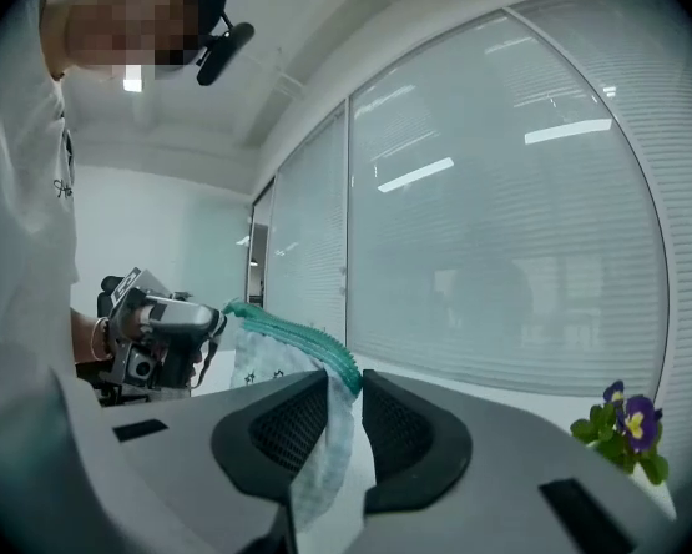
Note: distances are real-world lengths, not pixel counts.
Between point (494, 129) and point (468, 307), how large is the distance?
571mm

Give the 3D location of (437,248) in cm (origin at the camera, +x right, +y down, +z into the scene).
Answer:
(29.1, -9.0, 56.6)

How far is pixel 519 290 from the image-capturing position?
0.384 meters

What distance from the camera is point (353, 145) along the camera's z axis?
90.5cm

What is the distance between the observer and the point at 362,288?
2.599 feet

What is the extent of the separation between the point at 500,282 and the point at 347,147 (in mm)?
981

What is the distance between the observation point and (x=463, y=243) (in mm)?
503

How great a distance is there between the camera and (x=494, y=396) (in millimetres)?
350

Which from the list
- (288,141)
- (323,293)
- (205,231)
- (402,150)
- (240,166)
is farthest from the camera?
(240,166)

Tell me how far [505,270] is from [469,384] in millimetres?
334

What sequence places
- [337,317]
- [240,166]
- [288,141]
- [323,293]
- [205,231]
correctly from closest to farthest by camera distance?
[337,317] → [323,293] → [288,141] → [205,231] → [240,166]

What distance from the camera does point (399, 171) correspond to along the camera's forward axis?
2.242 feet

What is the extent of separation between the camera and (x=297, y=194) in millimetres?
1334

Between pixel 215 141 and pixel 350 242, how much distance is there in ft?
9.609

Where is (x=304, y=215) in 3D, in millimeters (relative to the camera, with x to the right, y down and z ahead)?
(-273, -411, 1204)

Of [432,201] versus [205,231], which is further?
[205,231]

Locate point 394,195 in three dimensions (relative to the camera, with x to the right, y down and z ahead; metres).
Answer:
(0.191, -0.322, 0.697)

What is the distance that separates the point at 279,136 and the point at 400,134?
1.890 meters

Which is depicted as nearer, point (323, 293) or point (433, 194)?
point (433, 194)

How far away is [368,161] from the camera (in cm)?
81.5

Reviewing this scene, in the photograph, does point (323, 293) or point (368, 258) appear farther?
point (323, 293)

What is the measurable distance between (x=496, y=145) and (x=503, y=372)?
0.659 m

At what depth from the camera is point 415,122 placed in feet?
2.054
